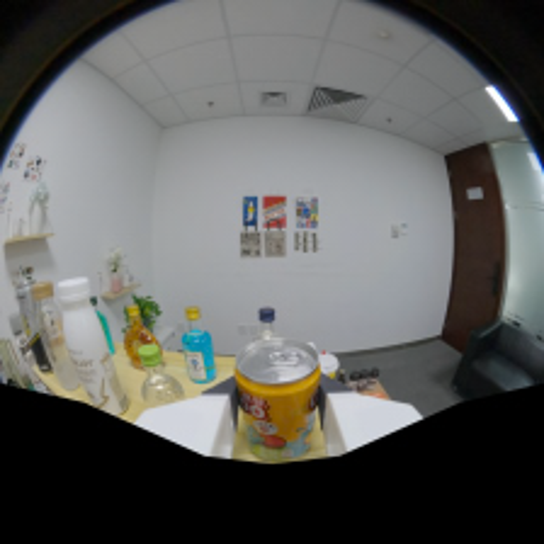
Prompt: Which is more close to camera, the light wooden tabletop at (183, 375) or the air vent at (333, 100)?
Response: The light wooden tabletop.

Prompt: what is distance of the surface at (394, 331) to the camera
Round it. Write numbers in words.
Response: Two hundred ten centimetres.

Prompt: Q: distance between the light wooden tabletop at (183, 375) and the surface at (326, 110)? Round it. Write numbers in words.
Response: Two hundred thirty centimetres.

